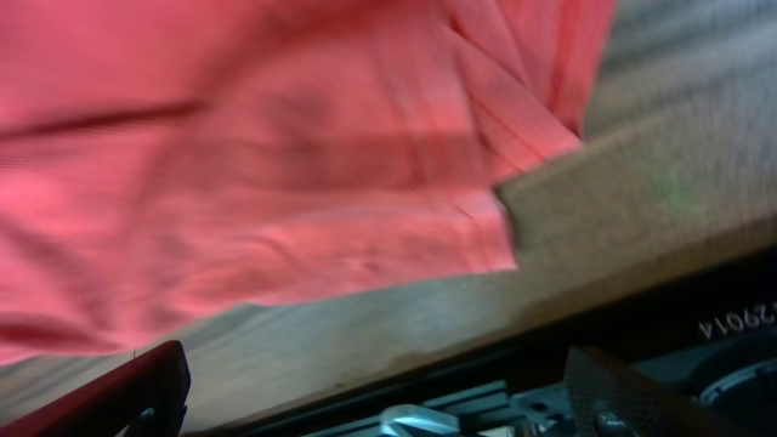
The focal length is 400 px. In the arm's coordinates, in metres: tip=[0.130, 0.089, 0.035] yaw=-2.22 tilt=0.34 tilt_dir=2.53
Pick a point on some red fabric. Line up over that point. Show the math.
Red fabric: at (260, 147)
Going straight down, the gripper lands at: (383, 217)
Error right in the image ≈ -0.036 m
Error up in the image ≈ 0.027 m
Image right, in the arm's axes = (cos(yaw), sin(yaw)) = (cos(-2.22), sin(-2.22)) = (-0.605, -0.797)
Image up, in the arm's axes = (-sin(yaw), cos(yaw)) = (0.797, -0.605)
Move = error right × image right + error up × image up = -0.036 × (-0.605, -0.797) + 0.027 × (0.797, -0.605) = (0.043, 0.012) m
New position = tip + move = (0.130, 0.089) + (0.043, 0.012) = (0.173, 0.101) m
Length of the move = √(0.043² + 0.012²) = 0.045 m
Already lined up (within 0.02 m)? 0.045 ≥ 0.02, so no
